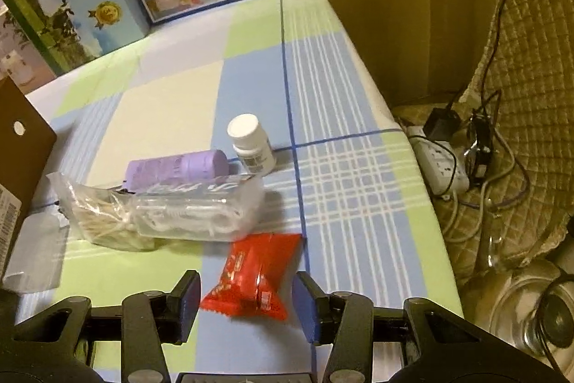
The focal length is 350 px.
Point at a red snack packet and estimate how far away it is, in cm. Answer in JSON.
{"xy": [258, 261], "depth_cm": 19.9}
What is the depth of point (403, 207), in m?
0.221
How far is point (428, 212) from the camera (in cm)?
21.3
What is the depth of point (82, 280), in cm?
26.8
